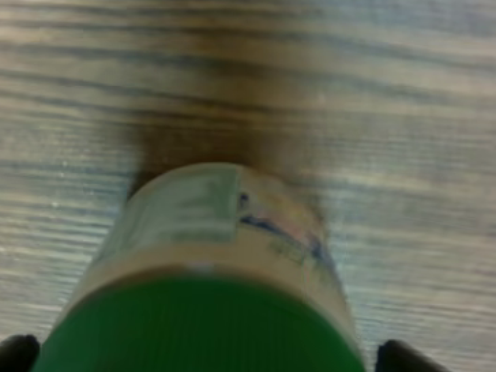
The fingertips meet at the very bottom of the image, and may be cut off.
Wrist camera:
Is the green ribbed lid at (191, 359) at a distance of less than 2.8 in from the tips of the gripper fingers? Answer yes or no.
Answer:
Yes.
